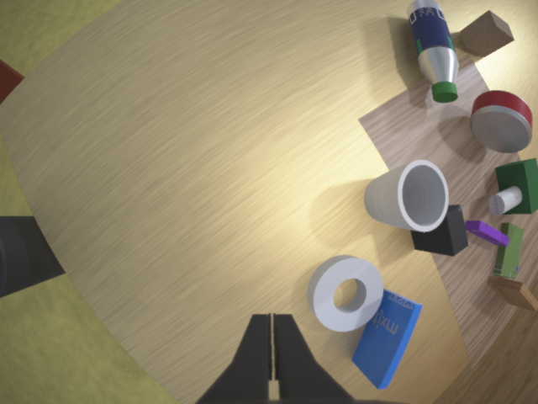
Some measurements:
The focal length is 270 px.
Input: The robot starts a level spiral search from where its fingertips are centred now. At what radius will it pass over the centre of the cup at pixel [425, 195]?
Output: 5.5 inches
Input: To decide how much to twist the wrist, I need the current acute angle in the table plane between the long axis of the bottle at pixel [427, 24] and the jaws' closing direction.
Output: 88°
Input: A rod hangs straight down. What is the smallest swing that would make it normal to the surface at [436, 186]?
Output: 88°
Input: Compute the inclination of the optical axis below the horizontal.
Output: 81°
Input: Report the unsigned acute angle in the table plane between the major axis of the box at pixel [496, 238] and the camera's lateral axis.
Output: 18°
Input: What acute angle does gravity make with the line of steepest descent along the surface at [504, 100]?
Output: 40°
